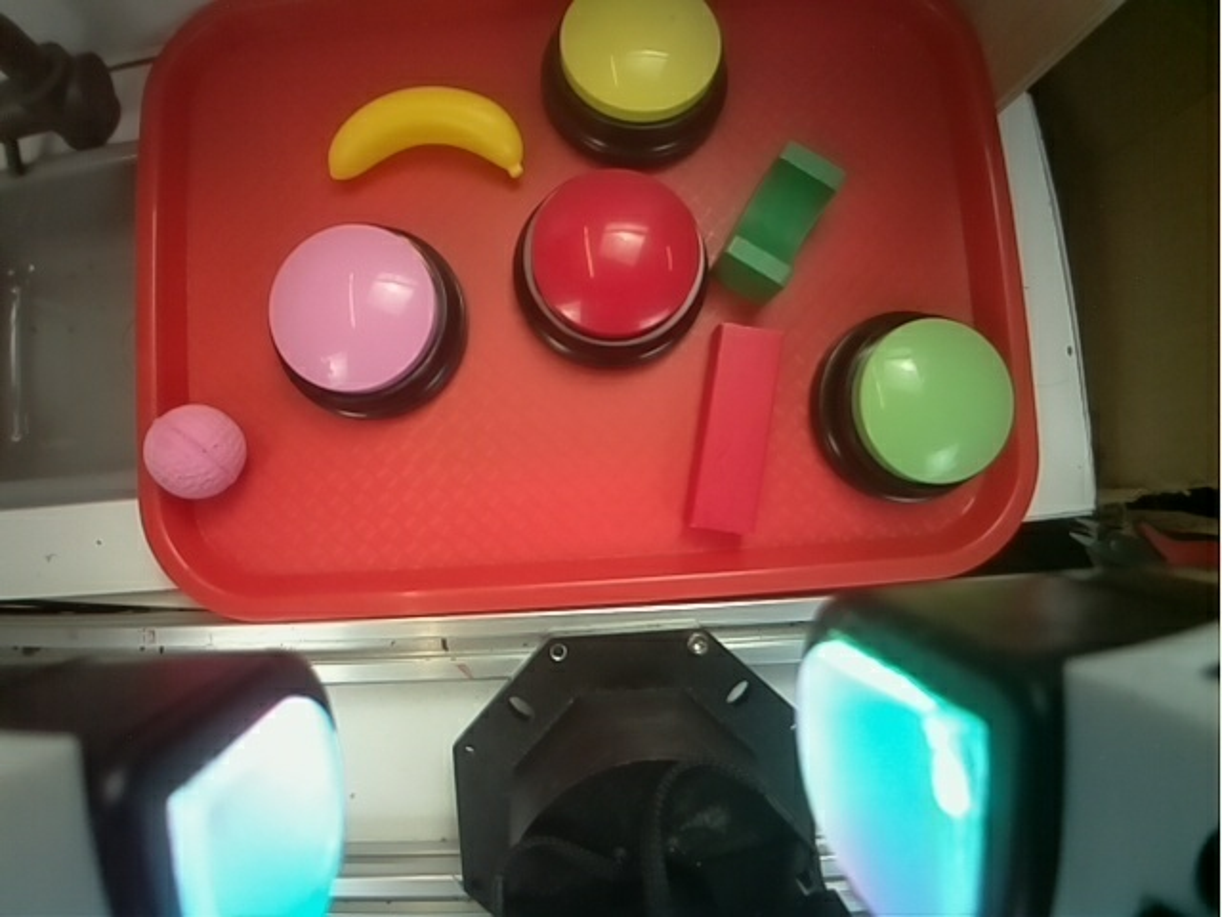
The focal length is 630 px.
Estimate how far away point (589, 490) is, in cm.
29.2
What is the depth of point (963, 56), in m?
0.287
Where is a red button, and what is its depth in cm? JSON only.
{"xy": [611, 258], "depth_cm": 25.8}
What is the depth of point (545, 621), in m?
0.285
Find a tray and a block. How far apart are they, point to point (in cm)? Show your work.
Tray: pixel (480, 518), depth ≈ 29.0 cm
Block: pixel (736, 430), depth ≈ 28.0 cm
Offset in the image plane ≈ 12.2 cm
Depth offset = 29.0 - 28.0 = 1.0 cm
Straight-line distance = sqrt(offset in the image plane^2 + depth offset^2) = sqrt(12.2^2 + 1.0^2) = 12.2 cm
